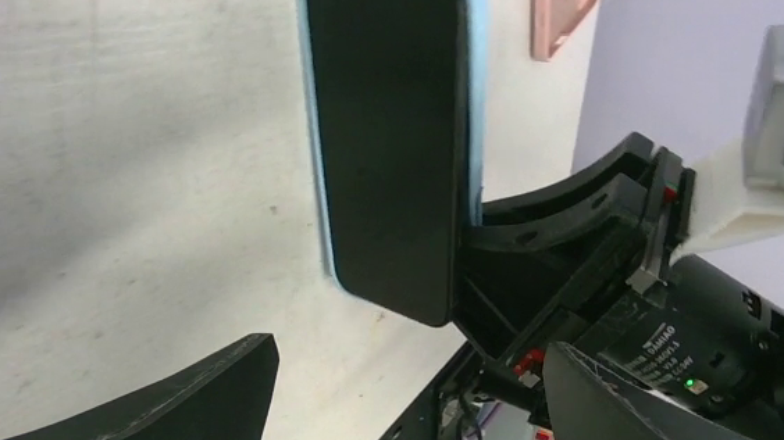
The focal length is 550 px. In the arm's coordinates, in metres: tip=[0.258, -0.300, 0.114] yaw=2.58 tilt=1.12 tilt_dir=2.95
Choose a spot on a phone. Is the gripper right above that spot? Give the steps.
Phone: at (394, 22)
Where the gripper would land: (159, 263)
Gap right in the picture ≈ 0.086 m
Gap up in the picture ≈ 0.070 m
Picture right, in the arm's axes = (cos(yaw), sin(yaw)) = (cos(2.58), sin(2.58)) = (-0.846, 0.533)
Picture up, in the arm's axes = (-sin(yaw), cos(yaw)) = (-0.533, -0.846)
Move = gap right · picture right + gap up · picture up = 0.086 · (-0.846, 0.533) + 0.070 · (-0.533, -0.846) = (-0.110, -0.013) m
New position = tip + move = (0.258, -0.300) + (-0.110, -0.013) = (0.148, -0.313) m
Distance to move = √((-0.110)² + (-0.013)²) = 0.111 m
Lined up (within 0.02 m)? 0.111 ≥ 0.02, so no
